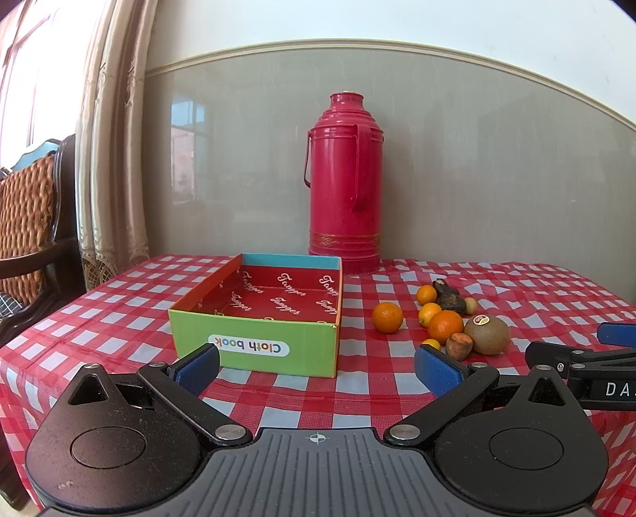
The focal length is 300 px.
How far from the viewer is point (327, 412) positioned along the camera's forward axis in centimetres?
21.7

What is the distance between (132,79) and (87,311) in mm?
593

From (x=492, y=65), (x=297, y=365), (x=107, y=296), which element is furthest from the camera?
(x=492, y=65)

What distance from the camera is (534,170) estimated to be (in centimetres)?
58.9

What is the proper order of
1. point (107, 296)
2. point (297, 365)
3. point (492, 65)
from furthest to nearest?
1. point (492, 65)
2. point (107, 296)
3. point (297, 365)

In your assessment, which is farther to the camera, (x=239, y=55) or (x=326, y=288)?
(x=239, y=55)

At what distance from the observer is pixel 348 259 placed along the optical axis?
1.786 ft

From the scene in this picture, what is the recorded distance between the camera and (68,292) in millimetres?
608

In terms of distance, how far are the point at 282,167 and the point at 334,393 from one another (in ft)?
1.810

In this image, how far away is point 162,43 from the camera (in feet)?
1.888

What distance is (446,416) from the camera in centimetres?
6.5

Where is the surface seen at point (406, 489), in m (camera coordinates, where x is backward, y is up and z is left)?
(-0.043, -0.040, -0.016)

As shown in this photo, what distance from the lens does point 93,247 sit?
0.586 m

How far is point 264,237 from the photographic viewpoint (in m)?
0.705

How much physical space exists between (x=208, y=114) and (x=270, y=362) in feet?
2.126

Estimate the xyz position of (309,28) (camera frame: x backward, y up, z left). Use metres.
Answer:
(-0.552, 0.611, 0.021)

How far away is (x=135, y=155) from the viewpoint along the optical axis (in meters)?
0.603

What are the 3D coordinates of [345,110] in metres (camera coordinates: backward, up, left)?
(-0.489, 0.303, -0.050)

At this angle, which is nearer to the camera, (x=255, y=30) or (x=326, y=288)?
(x=326, y=288)

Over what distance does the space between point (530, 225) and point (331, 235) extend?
0.547 meters

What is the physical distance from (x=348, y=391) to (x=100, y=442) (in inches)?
8.68

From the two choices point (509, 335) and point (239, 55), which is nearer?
point (509, 335)

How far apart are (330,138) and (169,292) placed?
0.384m
